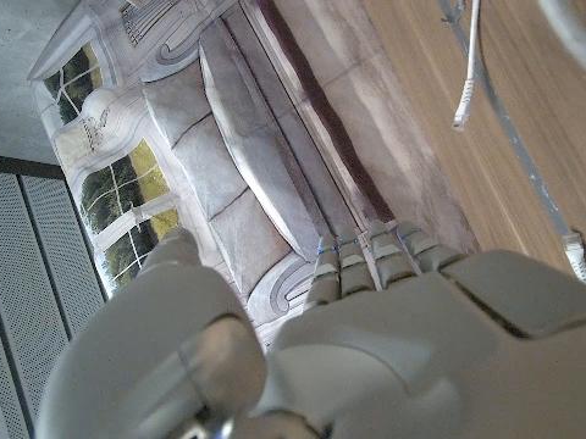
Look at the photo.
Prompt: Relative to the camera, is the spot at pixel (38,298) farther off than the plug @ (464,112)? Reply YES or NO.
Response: YES.

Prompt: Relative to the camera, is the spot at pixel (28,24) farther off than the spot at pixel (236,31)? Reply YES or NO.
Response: YES.

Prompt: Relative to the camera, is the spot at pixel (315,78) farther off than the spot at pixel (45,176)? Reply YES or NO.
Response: NO.

